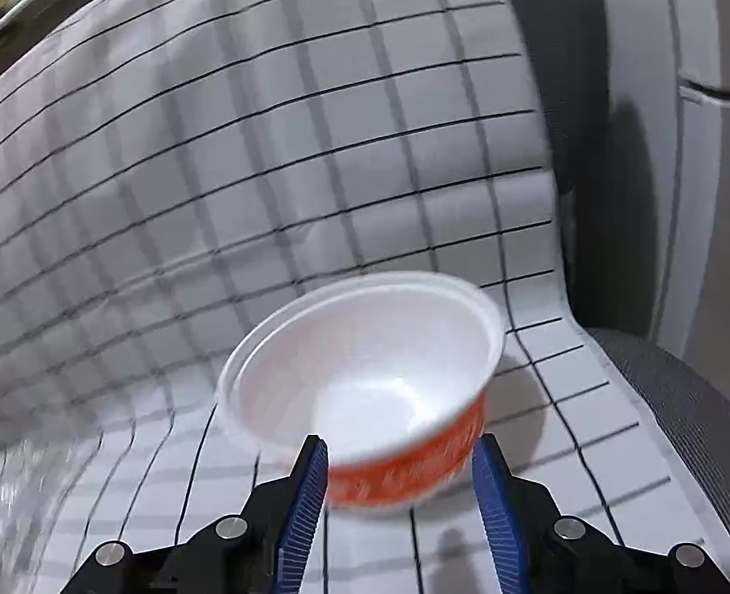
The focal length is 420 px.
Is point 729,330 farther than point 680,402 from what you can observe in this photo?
Yes

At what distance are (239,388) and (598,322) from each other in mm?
454

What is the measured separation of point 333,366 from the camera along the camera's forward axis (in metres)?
0.265

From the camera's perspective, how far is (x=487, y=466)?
0.096 metres

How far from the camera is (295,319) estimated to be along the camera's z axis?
0.843ft

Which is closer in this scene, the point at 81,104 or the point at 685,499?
the point at 685,499

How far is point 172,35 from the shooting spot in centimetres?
22.5

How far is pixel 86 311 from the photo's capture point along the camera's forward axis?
280mm

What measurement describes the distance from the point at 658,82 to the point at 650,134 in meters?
0.057

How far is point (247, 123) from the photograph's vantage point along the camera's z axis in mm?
246

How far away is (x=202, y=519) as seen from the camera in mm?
214

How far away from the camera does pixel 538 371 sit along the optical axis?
0.823ft

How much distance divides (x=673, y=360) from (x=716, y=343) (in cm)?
21.9

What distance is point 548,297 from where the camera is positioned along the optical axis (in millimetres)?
293

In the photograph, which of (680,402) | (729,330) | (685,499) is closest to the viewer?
(685,499)

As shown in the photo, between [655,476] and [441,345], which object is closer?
[655,476]

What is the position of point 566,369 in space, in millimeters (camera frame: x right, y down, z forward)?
(128, 44, 243)

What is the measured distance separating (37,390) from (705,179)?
2.016 feet

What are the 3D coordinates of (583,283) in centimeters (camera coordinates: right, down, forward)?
(26.9, -2.3, 47.2)

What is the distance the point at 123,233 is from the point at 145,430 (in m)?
0.165

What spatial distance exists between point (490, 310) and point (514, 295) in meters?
0.104

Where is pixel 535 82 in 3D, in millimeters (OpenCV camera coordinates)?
(106, -142, 231)

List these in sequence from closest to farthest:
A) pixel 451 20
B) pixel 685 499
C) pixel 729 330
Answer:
pixel 685 499 < pixel 451 20 < pixel 729 330
